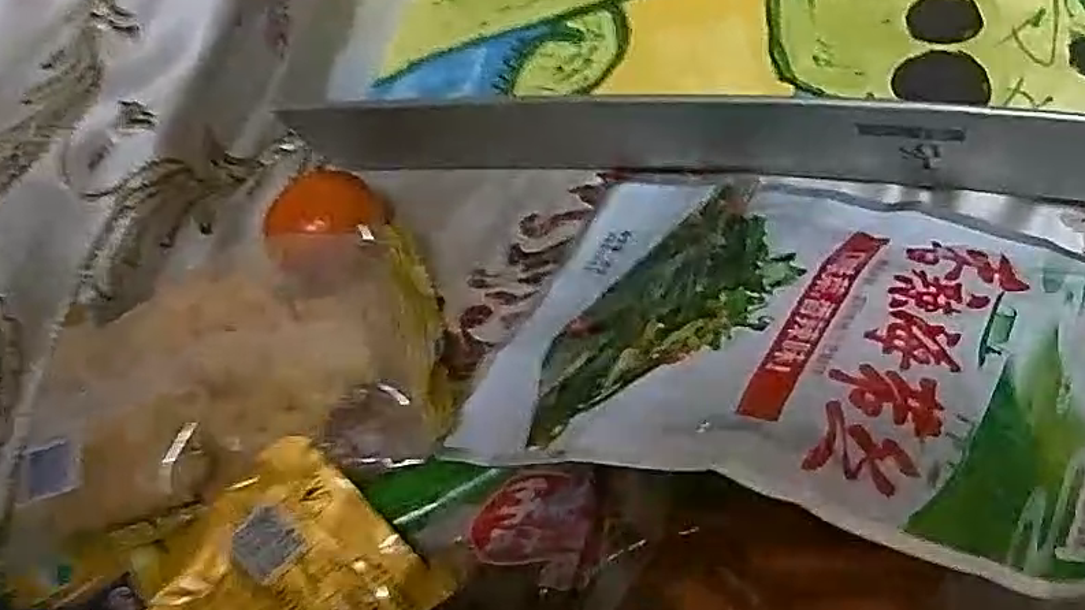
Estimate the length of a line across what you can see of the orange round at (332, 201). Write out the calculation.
Actual size ≈ 3.0 cm
Endpoints: (271, 204), (380, 199)
Size in pixels = sqrt((380 - 271)^2 + (204 - 199)^2) = 109 px
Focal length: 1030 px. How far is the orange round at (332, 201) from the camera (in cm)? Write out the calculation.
Distance from the camera = focal length * actual size / size in pixels = 1030 * 3.0 / 109 = 28.3 cm
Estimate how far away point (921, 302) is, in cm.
17.6
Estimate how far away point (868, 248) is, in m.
0.195
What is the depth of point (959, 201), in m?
0.205
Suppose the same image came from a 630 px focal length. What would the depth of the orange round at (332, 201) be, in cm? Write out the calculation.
Distance from the camera = focal length * actual size / size in pixels = 630 * 3.0 / 109 = 17.3 cm
